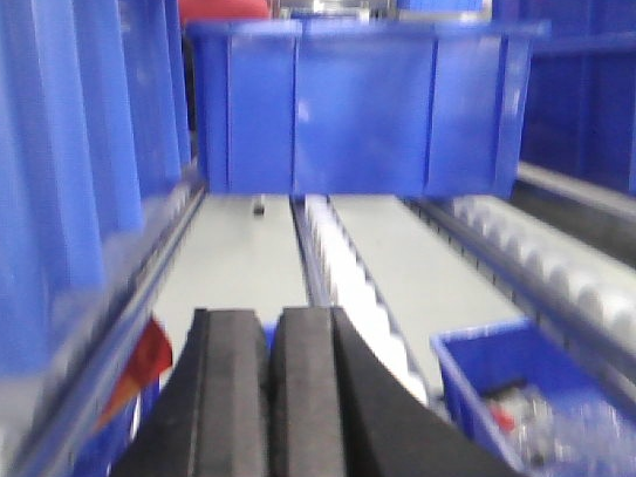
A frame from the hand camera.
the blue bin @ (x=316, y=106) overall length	13 inches
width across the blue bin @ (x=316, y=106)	7 inches
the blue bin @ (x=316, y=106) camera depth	23 inches
